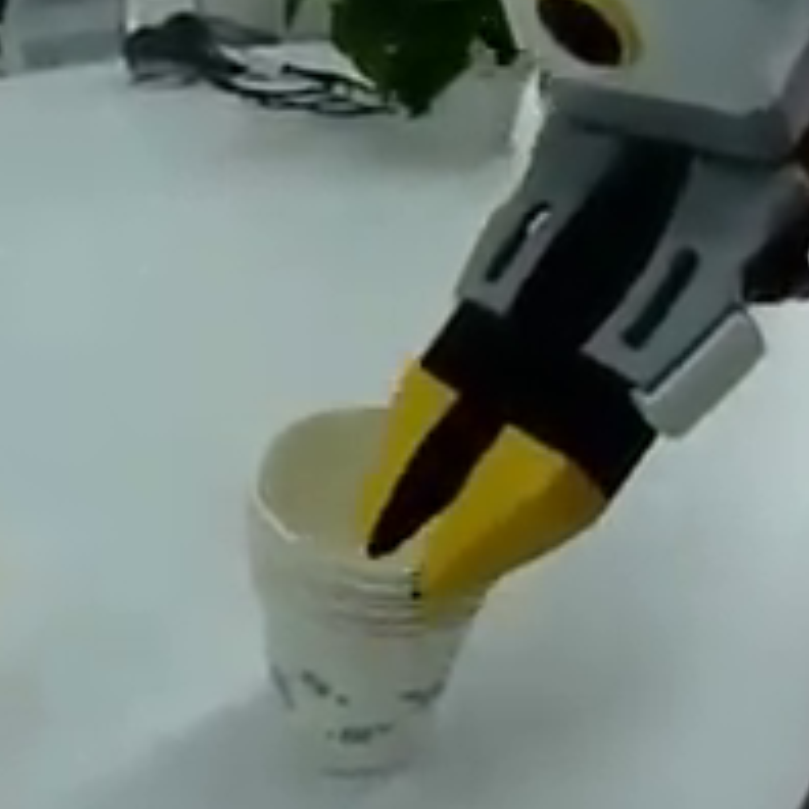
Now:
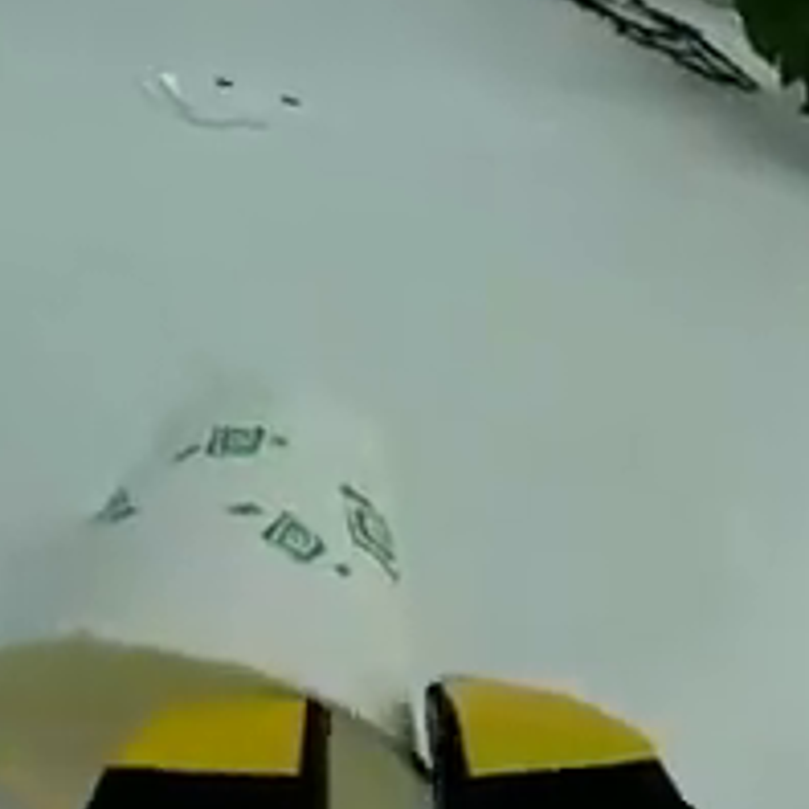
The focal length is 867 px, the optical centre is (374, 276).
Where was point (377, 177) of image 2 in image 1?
[24, 286]
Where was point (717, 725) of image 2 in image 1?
[215, 525]
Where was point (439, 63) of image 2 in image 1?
[87, 188]
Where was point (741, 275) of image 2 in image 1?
[315, 265]
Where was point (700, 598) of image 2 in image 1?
[214, 463]
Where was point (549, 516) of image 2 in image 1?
[112, 442]
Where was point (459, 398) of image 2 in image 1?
[61, 396]
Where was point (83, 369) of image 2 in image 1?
out of view
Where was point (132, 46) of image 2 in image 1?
out of view
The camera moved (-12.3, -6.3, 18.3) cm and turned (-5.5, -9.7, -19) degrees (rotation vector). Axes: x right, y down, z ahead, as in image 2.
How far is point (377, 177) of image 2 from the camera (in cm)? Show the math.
Same point in image 1: (24, 286)
Lens distortion: too large to triangulate
Depth by eye ≈ 39.1 cm
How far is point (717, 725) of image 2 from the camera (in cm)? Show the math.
Same point in image 1: (215, 525)
Lens distortion: too large to triangulate
Depth by eye ≈ 19.3 cm
